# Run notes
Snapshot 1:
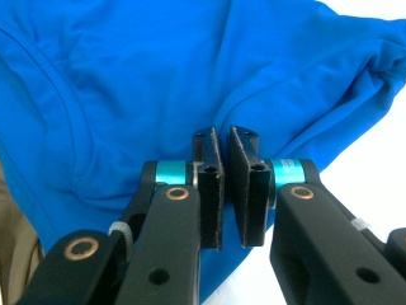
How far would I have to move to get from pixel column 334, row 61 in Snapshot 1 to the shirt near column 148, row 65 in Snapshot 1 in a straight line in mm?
113
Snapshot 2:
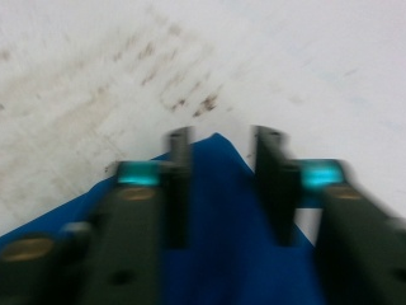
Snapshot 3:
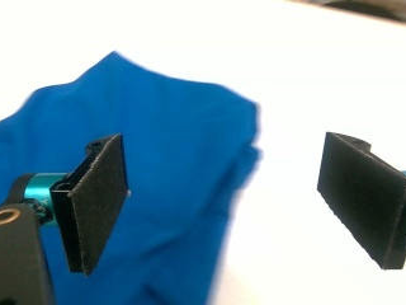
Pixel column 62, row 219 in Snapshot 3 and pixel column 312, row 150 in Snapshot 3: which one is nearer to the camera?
pixel column 62, row 219 in Snapshot 3
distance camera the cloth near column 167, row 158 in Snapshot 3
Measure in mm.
200
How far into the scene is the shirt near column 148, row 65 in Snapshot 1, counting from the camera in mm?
176
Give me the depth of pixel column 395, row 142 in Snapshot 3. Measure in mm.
225
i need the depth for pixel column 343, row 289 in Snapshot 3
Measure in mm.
150
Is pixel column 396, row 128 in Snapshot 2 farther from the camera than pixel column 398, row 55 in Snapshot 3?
No.
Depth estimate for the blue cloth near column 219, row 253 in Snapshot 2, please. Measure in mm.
116
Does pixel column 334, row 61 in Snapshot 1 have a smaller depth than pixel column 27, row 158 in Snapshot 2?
No.
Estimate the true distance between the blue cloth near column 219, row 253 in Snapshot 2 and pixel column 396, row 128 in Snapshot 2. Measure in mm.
113
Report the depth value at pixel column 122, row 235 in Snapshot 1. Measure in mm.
62
